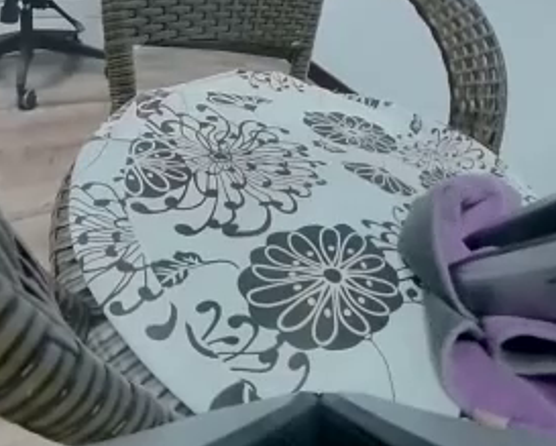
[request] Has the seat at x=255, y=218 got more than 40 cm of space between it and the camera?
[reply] nope
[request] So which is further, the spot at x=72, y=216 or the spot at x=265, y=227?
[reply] the spot at x=265, y=227
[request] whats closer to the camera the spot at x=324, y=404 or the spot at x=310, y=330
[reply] the spot at x=324, y=404
